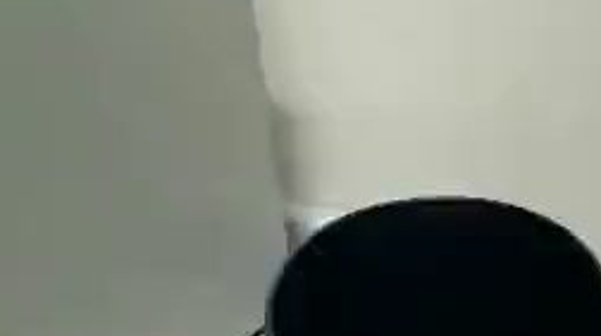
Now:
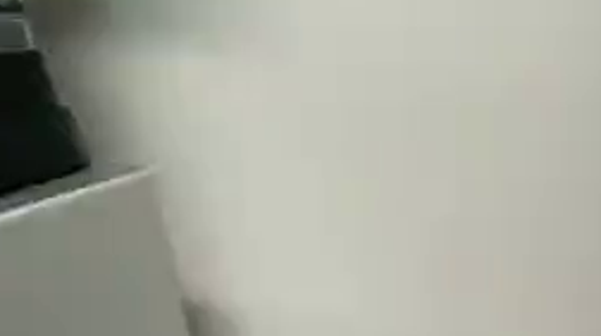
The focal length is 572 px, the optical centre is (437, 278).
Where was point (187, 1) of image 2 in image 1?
out of view
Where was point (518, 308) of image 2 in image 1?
[596, 71]
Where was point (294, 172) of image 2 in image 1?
out of view
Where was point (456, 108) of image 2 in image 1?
out of view
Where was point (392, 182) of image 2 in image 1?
out of view
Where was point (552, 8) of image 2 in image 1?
out of view
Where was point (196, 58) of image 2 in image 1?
out of view
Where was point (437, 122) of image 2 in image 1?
out of view
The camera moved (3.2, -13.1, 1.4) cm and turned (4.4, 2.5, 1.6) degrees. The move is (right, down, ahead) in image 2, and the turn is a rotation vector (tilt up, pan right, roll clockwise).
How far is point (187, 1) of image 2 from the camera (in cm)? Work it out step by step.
Match in image 1: out of view, so can't triangulate
Depth ≈ 38.1 cm
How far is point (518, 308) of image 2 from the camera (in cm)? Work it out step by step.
Match in image 1: (596, 71)
Lens distortion: small
Corrected for the turn = (596, 71) rotated by (-4.4, -2.5, -1.6) degrees = (561, 118)
Disparity in y = 118 − 308 = -190 px
Pixels from centre = 118 − 278 = -160 px
Depth = (focal length × move down − pixels from centre × move ahead) / disparity = (572 × (-13.1) − (-160) × 1.4) / (-190) = (-7493.2 − (-224)) / (-190) = -7269.2 / (-190) = 38.3 cm
